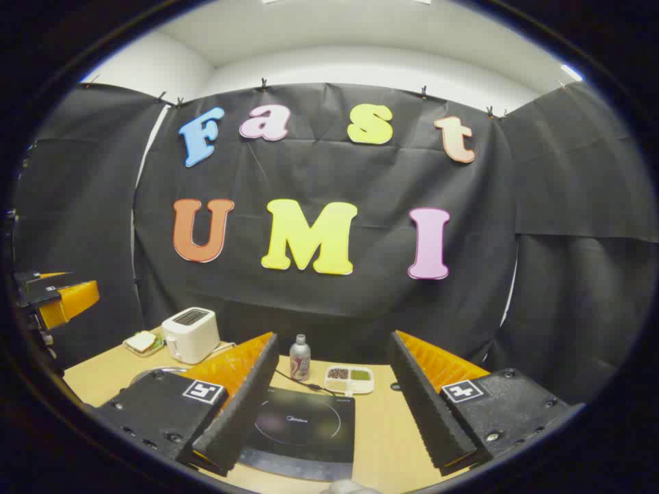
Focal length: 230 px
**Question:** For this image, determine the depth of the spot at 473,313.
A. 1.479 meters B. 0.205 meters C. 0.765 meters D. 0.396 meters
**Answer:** C

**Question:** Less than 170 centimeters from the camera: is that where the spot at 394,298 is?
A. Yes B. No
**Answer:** A

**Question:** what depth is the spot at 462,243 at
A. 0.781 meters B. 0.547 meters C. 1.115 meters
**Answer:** A

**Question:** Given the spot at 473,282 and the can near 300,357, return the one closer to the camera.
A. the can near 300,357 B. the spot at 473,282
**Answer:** A

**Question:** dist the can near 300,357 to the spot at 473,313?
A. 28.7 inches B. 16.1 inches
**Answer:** A

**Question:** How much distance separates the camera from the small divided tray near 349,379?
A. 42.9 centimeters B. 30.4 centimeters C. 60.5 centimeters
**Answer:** C

